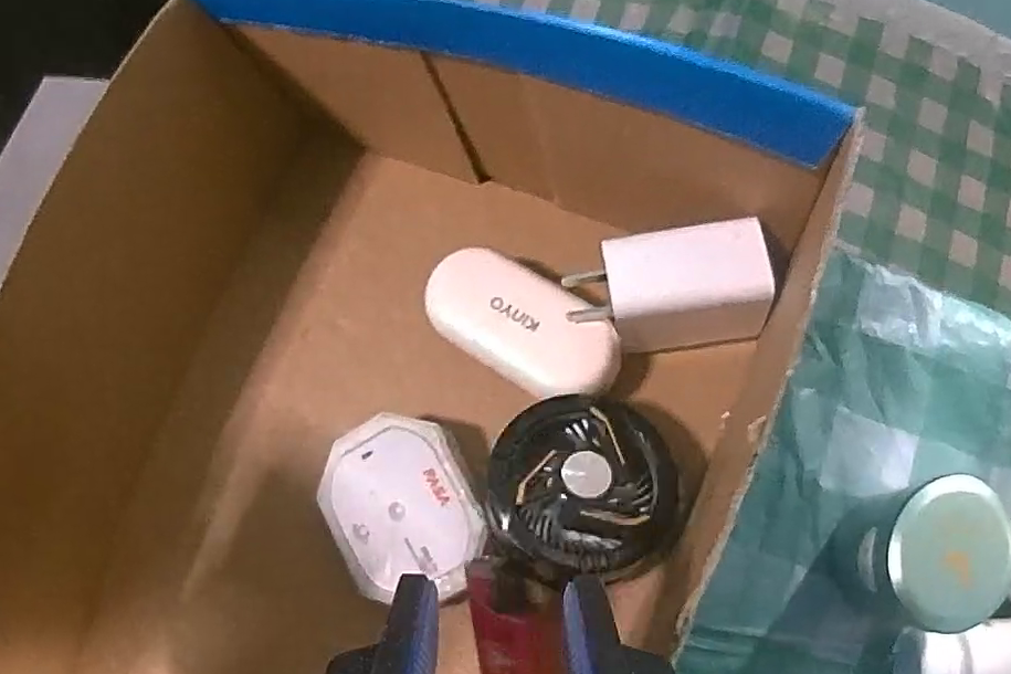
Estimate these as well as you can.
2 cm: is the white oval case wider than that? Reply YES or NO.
YES
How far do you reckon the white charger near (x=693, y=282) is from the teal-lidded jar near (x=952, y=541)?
Around 10.8 cm, point to point.
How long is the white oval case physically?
My estimate is 7.5 cm.
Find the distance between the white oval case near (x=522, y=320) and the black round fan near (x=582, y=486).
That's roughly 6.0 cm.
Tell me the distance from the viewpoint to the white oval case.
Roughly 23.1 cm from the viewpoint.
